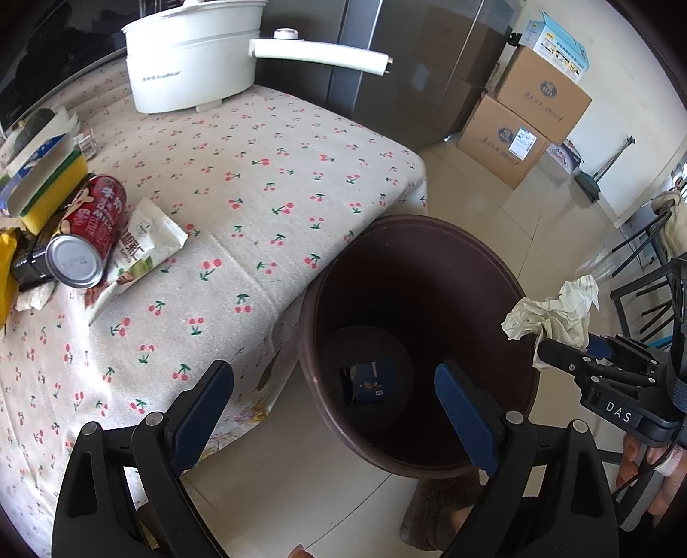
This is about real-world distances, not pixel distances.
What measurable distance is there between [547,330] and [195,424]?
23.8cm

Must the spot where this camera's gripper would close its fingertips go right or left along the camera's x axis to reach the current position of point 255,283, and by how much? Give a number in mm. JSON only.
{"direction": "left", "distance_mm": 52}

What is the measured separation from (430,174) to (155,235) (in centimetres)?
83.7

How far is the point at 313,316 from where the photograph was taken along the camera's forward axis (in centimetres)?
19.8

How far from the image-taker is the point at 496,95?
2.250 feet

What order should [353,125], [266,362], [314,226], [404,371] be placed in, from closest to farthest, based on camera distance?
[314,226], [266,362], [353,125], [404,371]

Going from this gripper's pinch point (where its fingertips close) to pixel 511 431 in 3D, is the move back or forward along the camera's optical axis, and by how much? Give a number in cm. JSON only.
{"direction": "back", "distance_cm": 7.3}

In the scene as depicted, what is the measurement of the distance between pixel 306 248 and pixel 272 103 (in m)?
0.287

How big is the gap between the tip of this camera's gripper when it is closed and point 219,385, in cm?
6.0

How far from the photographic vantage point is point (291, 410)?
0.417 meters

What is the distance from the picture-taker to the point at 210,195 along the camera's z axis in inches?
7.87

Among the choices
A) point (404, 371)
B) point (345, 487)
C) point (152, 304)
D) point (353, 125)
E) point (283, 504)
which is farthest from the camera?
point (404, 371)

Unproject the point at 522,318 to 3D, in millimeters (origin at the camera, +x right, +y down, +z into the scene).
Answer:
(163, 25, 188)

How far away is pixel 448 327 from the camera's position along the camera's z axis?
1.227 ft

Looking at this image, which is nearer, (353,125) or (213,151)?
(213,151)

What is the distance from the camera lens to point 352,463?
1.289 ft

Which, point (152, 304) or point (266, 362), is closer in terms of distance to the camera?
point (152, 304)

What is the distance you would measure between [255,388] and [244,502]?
0.926 ft

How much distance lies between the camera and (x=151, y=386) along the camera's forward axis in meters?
0.121

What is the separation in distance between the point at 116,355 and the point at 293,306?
0.135 m

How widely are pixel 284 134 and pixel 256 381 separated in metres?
0.273

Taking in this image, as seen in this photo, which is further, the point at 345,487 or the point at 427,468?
the point at 345,487

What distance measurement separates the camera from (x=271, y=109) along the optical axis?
302 millimetres

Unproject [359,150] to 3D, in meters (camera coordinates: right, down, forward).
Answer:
(0.027, -0.157, 0.268)

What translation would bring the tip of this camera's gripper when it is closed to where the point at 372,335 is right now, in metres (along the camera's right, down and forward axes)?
(0.068, 0.052, 0.356)

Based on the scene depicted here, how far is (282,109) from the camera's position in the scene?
30.5 centimetres

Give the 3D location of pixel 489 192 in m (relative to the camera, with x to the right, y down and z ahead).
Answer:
(0.583, -0.370, 0.829)
